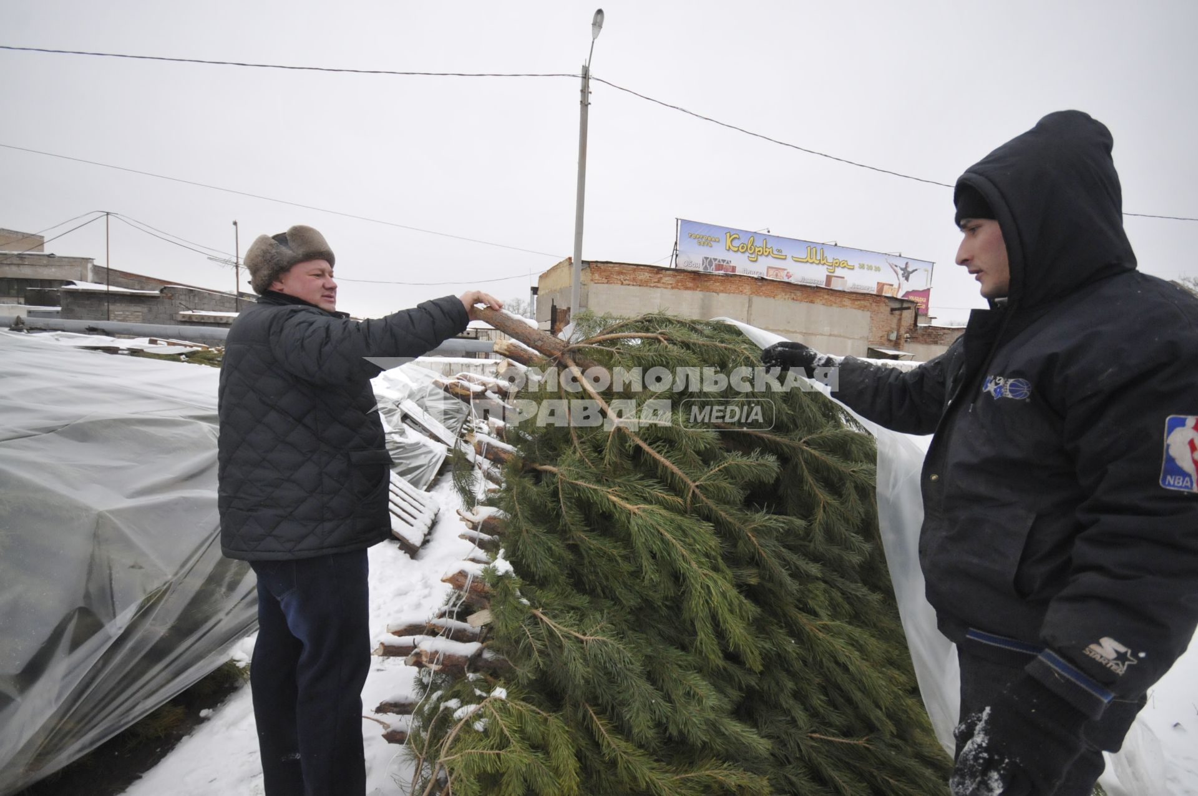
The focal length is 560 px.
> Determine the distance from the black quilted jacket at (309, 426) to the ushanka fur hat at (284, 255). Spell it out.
Two feet.
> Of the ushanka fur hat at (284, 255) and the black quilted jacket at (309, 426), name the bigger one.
The black quilted jacket.
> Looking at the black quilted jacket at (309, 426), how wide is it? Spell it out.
Two feet.
